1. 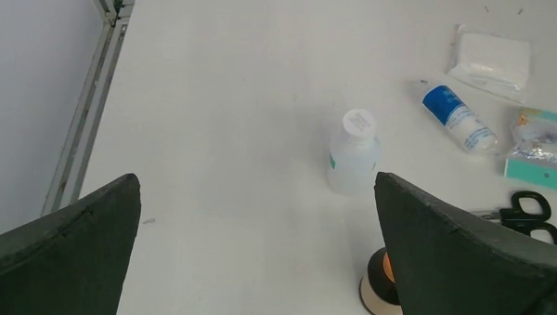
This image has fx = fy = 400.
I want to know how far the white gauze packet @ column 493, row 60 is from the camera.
47.6 centimetres.

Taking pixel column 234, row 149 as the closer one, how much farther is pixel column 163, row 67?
7.2 centimetres.

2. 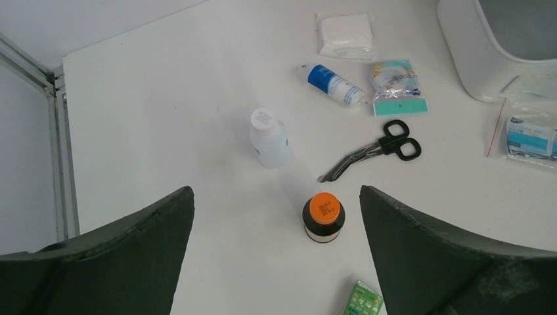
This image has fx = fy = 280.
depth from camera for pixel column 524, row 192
34.5 centimetres.

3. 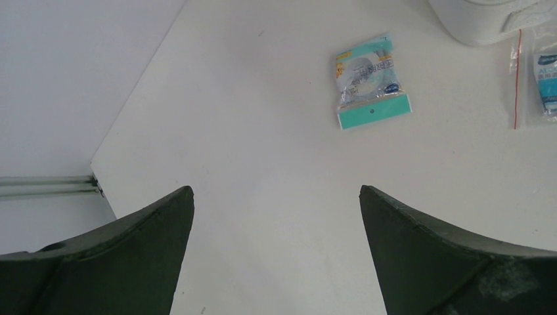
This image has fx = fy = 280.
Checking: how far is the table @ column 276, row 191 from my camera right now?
38.4 centimetres.

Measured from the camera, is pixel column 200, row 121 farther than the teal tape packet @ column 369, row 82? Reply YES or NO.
YES.

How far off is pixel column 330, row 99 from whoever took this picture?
35.2 centimetres.

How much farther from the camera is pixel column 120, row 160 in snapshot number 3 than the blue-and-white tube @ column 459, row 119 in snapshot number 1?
14.1 centimetres.

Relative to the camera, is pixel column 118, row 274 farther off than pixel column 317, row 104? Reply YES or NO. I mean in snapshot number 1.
NO.

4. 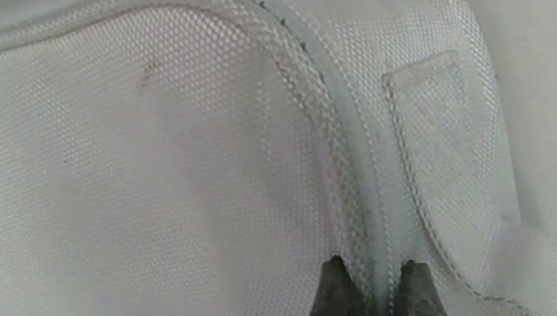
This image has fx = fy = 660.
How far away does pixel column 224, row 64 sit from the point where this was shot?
14.3 centimetres.

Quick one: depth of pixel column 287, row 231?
15.0 centimetres.

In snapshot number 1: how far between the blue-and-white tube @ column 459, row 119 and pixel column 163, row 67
36.2 centimetres.

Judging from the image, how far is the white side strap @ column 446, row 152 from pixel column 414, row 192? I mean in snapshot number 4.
2.5 centimetres.

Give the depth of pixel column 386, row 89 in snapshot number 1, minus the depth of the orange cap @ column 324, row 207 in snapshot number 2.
21.3 centimetres.

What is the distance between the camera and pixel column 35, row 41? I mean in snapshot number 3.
39.4 centimetres.

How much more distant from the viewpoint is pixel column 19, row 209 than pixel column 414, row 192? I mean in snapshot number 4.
6.4 centimetres.

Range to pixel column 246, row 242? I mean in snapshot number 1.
39.0 centimetres.

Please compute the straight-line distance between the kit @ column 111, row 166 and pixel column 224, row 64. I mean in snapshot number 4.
5.2 centimetres.

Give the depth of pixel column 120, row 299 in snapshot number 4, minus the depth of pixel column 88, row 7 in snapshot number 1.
-37.2 centimetres.

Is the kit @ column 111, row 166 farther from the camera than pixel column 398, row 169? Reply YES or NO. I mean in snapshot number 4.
YES.

